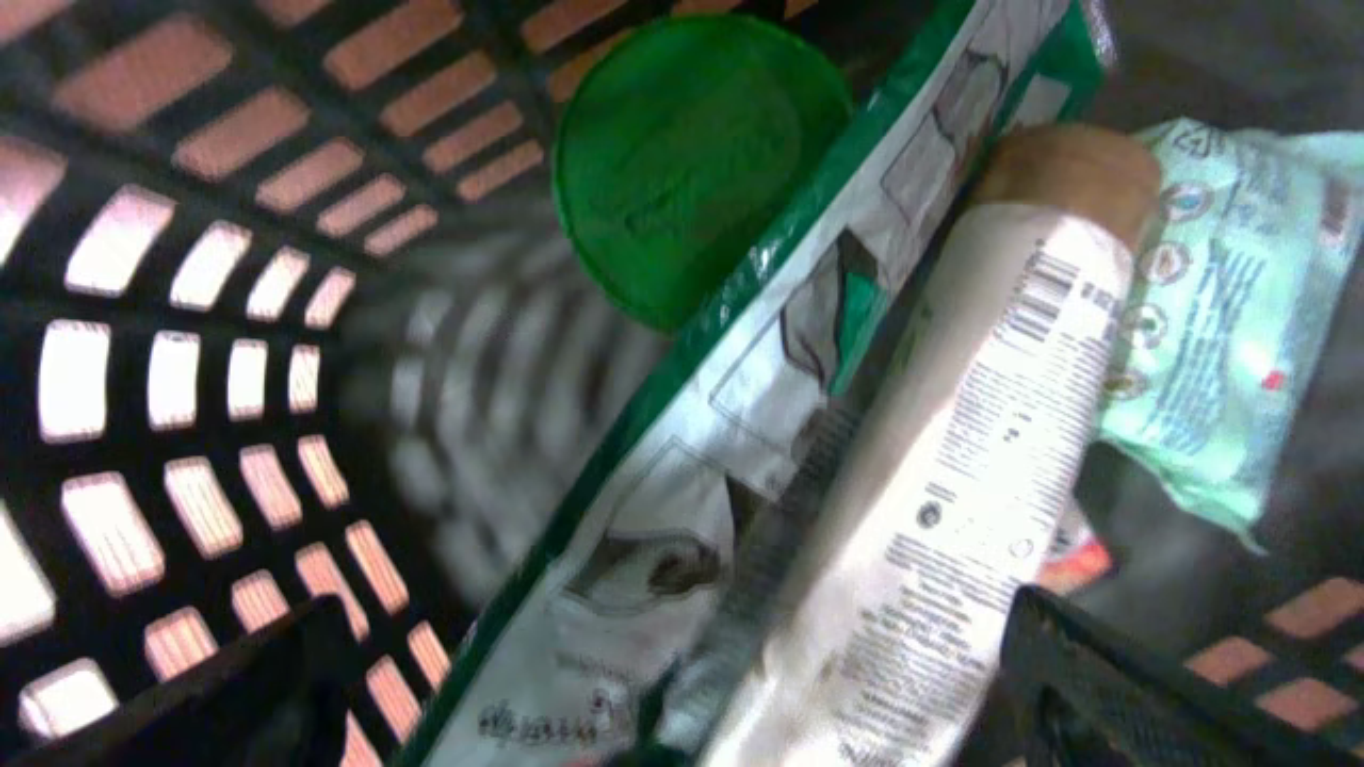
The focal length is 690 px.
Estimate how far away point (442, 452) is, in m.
0.23
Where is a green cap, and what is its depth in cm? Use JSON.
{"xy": [708, 113], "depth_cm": 13.9}
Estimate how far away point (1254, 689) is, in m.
0.19
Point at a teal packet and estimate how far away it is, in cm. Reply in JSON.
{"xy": [1252, 243], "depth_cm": 19.1}
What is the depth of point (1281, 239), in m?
0.19
